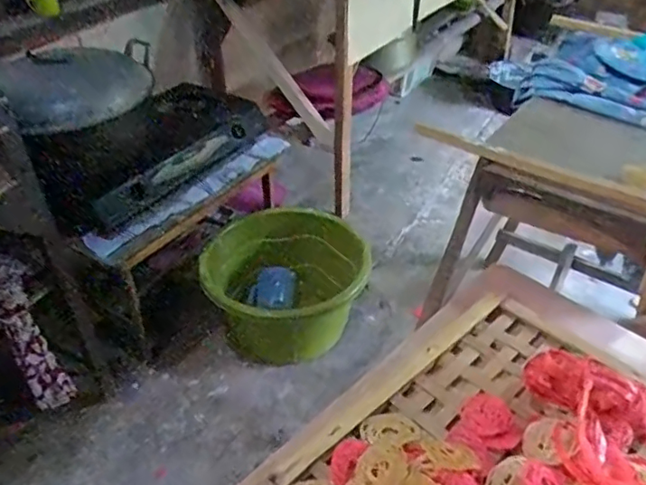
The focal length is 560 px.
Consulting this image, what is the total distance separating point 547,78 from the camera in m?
1.15

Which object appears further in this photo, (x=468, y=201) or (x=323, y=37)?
(x=323, y=37)

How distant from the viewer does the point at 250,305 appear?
6.124 ft

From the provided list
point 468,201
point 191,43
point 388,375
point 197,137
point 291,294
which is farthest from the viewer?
point 191,43

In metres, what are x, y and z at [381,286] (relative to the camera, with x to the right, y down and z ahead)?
(0.223, 0.167, 2.146)

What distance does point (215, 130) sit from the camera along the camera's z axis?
5.590ft

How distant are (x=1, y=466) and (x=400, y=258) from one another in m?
1.46

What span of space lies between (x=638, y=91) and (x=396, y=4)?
108.8 cm

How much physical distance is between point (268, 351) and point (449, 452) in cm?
119.5

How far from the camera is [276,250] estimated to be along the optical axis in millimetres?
1856

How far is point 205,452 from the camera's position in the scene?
1.57m

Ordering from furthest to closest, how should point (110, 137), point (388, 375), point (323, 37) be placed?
point (323, 37), point (110, 137), point (388, 375)

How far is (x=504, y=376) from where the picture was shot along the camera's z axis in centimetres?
75.2

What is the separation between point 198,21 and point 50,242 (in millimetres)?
1196

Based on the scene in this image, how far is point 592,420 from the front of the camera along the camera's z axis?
645 millimetres

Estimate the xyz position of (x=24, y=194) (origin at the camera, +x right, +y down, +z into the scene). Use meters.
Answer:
(-0.626, -0.101, 1.183)

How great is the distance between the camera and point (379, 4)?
1.85m

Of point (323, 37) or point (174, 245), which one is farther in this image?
point (323, 37)

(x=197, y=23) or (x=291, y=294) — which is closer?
(x=291, y=294)

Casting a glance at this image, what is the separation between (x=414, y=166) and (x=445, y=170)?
0.469 feet

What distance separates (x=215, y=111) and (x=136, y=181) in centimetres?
32.9

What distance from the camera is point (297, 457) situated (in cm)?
64.8

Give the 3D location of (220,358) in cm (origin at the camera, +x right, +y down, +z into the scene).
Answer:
(-32.0, 36.4, 175.9)
